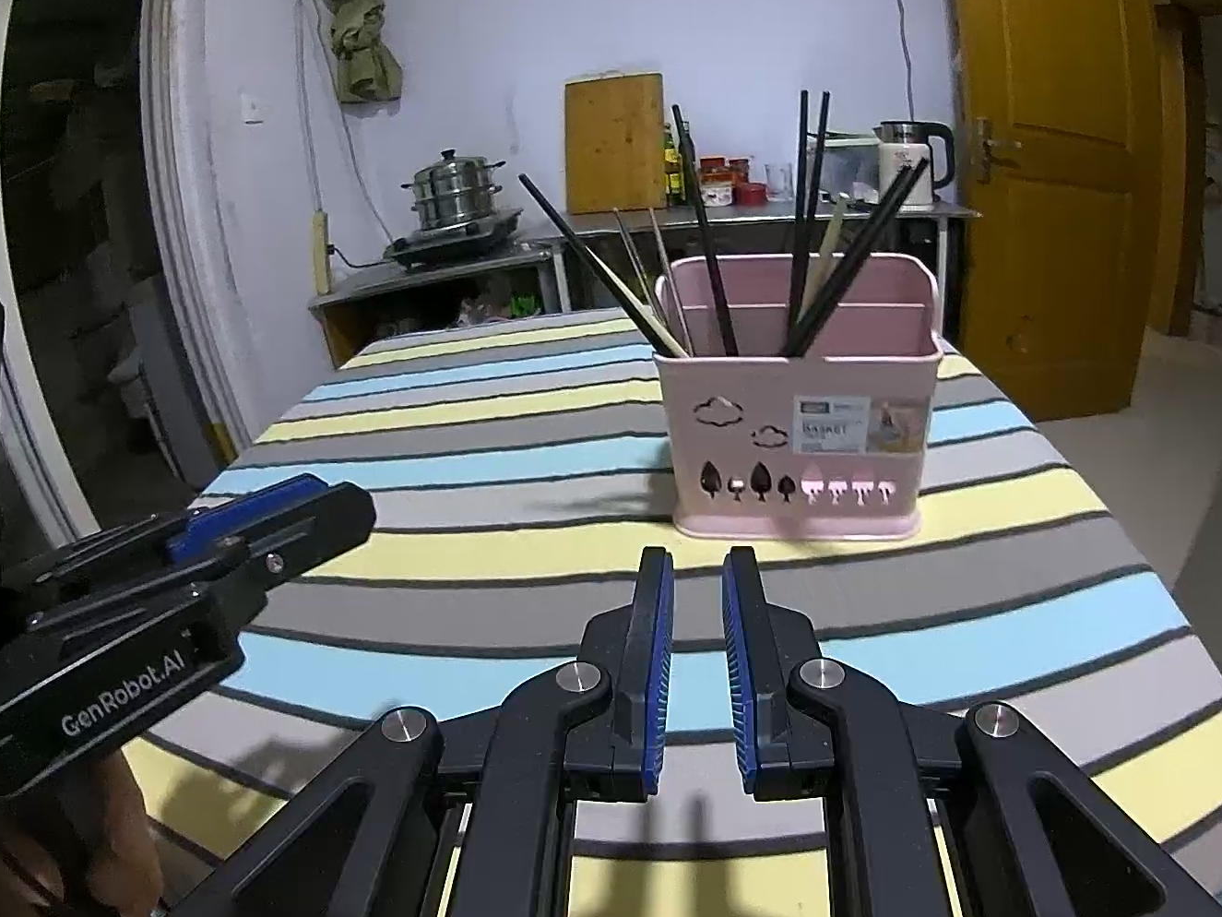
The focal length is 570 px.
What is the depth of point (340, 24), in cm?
119.7
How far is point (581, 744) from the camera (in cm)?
6.8
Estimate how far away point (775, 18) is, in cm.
142.7
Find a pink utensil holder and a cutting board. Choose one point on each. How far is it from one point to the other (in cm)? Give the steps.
Pink utensil holder: pixel (812, 447), depth ≈ 28.7 cm
Cutting board: pixel (616, 114), depth ≈ 152.9 cm
Gap across the image ≈ 99.2 cm
Depth gap = 152.9 - 28.7 = 124.2 cm
Total distance = √(gap across the image² + depth gap²) = √(99.2² + 124.2²) = 159.0 cm
